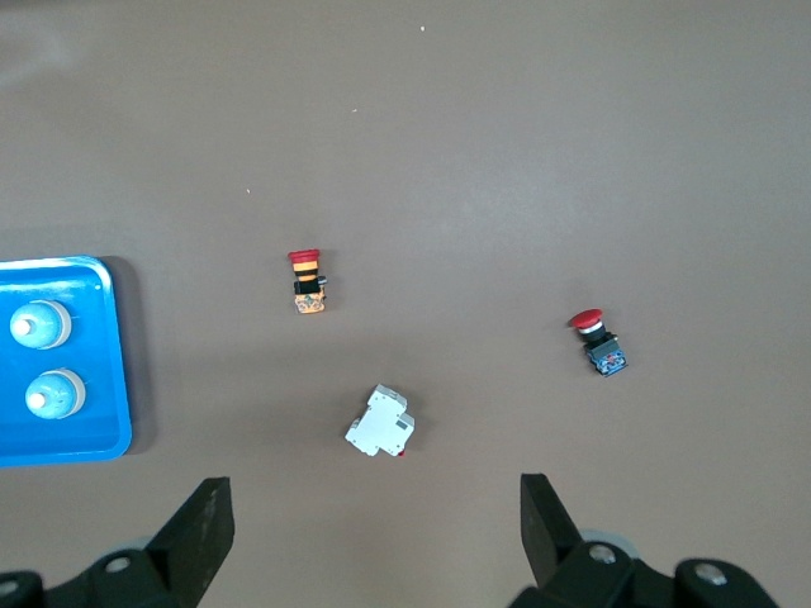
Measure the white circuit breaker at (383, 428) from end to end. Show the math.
Real span ≈ 8.3 cm
Endpoints: (367, 454), (403, 397)
Span in the image = √((403 − 367)² + (454 − 397)²) = 67 px
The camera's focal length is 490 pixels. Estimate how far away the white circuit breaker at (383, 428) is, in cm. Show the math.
Depth = focal length × real span ÷ span in the image = 490 × 8.3 ÷ 67 = 60.7 cm
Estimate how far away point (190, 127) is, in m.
0.612
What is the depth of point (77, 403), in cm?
63.9
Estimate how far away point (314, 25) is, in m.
0.594
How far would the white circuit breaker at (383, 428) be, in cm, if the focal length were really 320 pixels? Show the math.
Depth = focal length × real span ÷ span in the image = 320 × 8.3 ÷ 67 = 39.6 cm
